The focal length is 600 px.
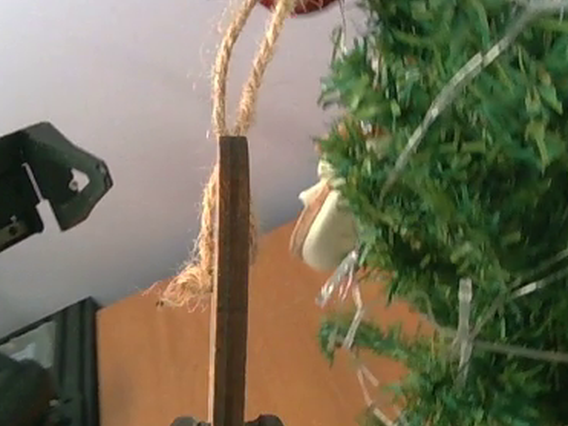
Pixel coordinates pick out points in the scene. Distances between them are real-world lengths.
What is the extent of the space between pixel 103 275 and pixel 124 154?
0.620 ft

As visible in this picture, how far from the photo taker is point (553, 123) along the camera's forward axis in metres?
0.199

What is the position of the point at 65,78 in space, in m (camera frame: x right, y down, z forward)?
(-0.275, -0.169, 0.735)

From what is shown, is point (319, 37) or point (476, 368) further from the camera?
point (319, 37)

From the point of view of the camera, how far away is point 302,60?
815 mm

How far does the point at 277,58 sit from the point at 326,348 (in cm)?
49.4

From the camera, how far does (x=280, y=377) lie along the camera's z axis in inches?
23.67

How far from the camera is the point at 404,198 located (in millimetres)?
234

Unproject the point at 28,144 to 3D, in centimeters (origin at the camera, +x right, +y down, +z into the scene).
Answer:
(-15.3, -4.1, 34.6)

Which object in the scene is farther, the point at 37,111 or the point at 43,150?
the point at 37,111

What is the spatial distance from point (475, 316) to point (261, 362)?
41.4 centimetres

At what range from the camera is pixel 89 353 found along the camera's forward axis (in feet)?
2.417

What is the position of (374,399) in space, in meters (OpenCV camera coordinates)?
(0.080, 0.166, 0.539)

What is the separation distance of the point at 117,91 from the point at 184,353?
0.343 meters

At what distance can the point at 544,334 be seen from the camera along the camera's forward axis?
0.247 metres

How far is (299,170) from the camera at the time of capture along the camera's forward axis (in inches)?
34.64

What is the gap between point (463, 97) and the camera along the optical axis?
210 millimetres

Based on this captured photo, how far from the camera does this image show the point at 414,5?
21.3cm

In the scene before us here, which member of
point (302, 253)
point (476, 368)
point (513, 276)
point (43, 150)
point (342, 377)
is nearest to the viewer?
point (513, 276)

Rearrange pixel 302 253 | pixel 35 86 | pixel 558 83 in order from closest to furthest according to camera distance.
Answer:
pixel 558 83 → pixel 302 253 → pixel 35 86

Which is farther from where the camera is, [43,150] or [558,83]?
[43,150]

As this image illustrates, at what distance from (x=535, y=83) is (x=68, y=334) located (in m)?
0.735

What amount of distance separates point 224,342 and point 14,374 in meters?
0.523
